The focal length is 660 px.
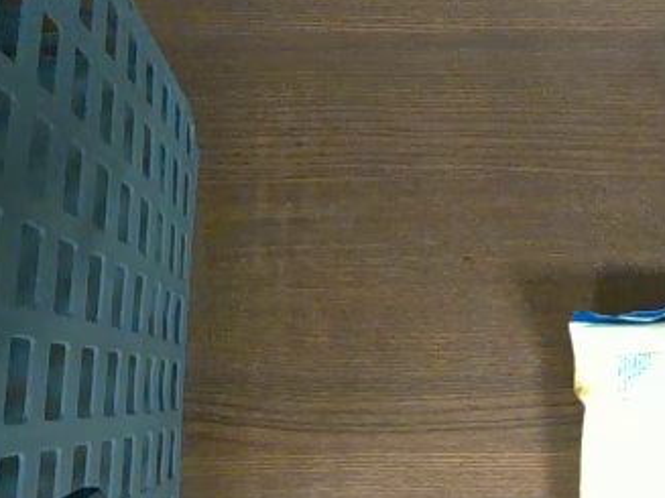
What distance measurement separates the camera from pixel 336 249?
43.9 cm

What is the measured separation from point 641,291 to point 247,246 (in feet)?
0.85

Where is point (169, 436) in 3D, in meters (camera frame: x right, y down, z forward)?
(-0.093, 0.110, 0.401)

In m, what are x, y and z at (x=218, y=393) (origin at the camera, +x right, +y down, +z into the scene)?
(-0.070, 0.092, 0.431)

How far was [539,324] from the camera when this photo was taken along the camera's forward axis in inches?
15.91

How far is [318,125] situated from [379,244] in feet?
0.31

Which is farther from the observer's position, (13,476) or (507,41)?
(507,41)

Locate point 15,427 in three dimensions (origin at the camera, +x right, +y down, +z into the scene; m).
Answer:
(-0.100, 0.058, 0.227)

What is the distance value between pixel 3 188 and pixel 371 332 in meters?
0.24

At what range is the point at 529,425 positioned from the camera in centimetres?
39.1

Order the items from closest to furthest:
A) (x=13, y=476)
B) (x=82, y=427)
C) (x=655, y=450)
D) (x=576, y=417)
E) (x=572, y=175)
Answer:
(x=13, y=476)
(x=82, y=427)
(x=655, y=450)
(x=576, y=417)
(x=572, y=175)

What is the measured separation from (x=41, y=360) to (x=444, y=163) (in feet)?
0.91

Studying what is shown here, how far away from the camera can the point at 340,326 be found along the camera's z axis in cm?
42.7

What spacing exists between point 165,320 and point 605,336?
0.25 metres

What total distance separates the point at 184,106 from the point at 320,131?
8.7 centimetres

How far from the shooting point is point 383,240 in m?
0.43

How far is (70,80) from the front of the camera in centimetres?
26.9

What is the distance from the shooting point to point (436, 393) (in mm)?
406

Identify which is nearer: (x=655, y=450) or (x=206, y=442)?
(x=655, y=450)

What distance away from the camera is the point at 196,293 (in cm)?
44.9

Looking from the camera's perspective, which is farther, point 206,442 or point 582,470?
point 206,442

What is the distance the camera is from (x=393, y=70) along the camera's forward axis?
0.46 metres

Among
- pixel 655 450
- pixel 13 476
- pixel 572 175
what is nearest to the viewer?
pixel 13 476
